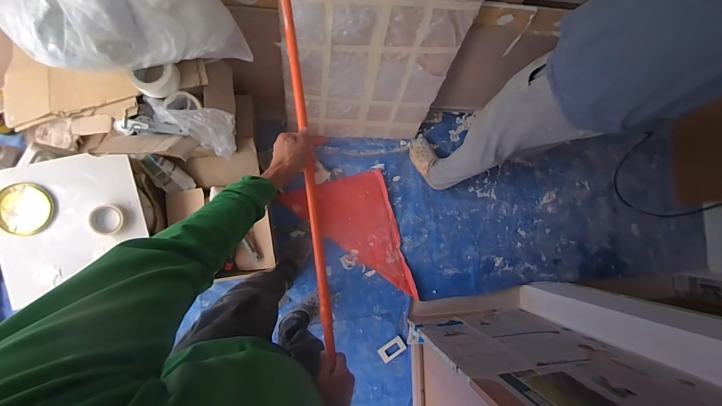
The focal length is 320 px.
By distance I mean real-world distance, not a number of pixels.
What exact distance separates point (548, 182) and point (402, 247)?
2.879 feet

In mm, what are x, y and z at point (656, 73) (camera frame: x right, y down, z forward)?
(590, -259, 631)

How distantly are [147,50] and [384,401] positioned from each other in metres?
1.60

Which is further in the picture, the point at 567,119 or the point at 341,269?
the point at 341,269

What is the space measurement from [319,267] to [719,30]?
0.81 m

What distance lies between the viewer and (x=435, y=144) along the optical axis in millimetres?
1574

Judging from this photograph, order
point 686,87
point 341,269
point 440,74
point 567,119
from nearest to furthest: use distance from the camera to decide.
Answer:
point 686,87, point 567,119, point 440,74, point 341,269

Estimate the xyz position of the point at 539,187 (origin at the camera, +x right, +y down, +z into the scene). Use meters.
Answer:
(0.947, -0.080, 1.672)

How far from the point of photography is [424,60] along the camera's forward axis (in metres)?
1.11

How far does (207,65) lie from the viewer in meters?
0.87

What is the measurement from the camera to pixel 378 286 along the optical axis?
1.49 metres

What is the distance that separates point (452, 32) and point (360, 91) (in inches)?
14.07

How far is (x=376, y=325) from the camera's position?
58.41 inches

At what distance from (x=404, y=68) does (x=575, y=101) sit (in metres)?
0.57

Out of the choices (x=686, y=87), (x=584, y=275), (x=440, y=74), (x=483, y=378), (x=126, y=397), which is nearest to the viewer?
(x=126, y=397)

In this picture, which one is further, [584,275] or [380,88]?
[584,275]

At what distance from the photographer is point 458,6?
3.070 feet

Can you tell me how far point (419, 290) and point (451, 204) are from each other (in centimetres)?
45.3

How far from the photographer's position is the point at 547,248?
5.446 ft

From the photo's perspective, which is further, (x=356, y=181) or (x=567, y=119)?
(x=356, y=181)

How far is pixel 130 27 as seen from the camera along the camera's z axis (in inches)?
26.98

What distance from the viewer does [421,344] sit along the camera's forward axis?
54.81 inches

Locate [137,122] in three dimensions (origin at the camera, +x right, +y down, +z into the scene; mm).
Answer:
(-575, -206, 811)
